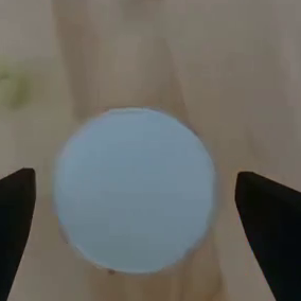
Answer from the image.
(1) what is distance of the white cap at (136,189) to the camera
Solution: I'd estimate 9.9cm.
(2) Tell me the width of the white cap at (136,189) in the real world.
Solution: About 4.8cm across.
